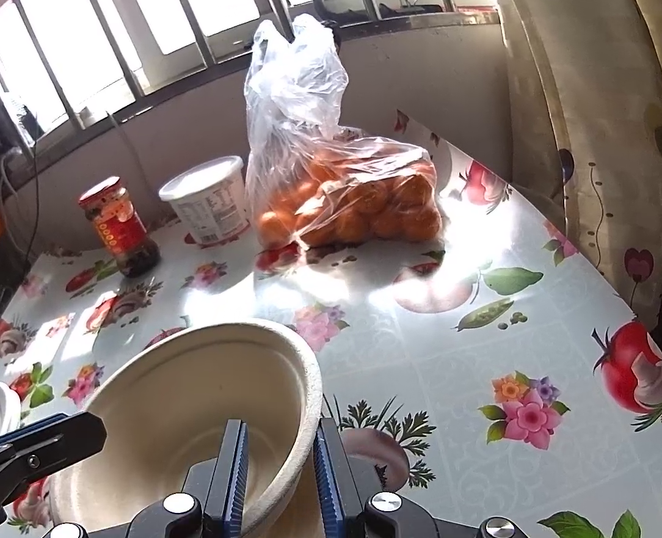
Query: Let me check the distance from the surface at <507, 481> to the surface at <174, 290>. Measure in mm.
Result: 386 mm or so.
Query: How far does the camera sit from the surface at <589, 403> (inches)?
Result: Depth: 7.4 in.
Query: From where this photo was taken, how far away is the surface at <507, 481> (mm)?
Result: 166 mm, roughly.
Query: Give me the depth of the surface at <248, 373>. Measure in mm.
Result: Maybe 169 mm.
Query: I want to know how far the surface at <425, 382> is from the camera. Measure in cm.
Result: 23.6 cm, roughly.
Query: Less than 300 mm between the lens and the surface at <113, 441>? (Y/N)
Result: Y.
